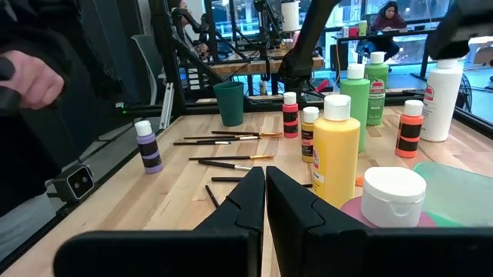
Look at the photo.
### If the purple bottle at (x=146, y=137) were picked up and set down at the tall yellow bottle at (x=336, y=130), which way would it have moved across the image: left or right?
Right

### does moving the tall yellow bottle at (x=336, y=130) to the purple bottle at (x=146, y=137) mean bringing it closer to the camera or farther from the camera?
Farther

